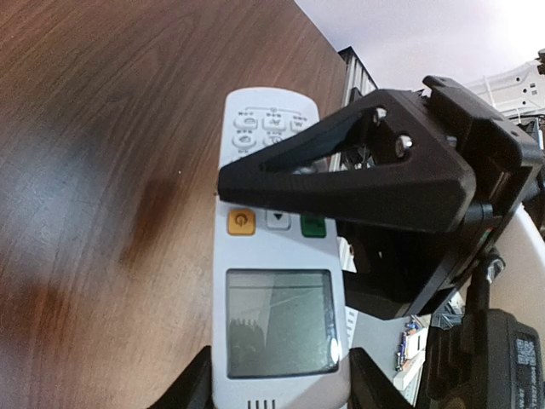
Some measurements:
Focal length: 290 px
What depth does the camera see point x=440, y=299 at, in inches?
4.9
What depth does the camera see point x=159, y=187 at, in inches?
8.8
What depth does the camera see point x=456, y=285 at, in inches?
4.6
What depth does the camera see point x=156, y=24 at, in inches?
9.1
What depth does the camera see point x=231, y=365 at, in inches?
3.1
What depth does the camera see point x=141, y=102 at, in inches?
8.6
